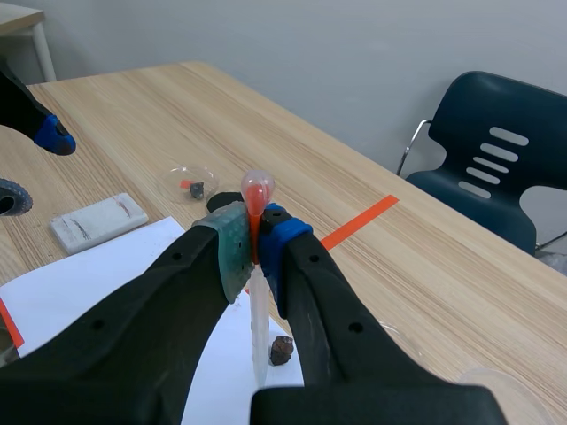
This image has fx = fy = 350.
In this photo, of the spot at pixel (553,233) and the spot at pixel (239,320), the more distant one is the spot at pixel (553,233).
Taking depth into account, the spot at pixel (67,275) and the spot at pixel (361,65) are 99 centimetres apart.
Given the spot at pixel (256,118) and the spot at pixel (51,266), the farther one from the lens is the spot at pixel (256,118).
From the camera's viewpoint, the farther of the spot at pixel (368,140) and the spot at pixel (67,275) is the spot at pixel (368,140).
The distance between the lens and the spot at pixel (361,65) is 108 centimetres.
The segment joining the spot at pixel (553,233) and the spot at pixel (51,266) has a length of 135 centimetres.
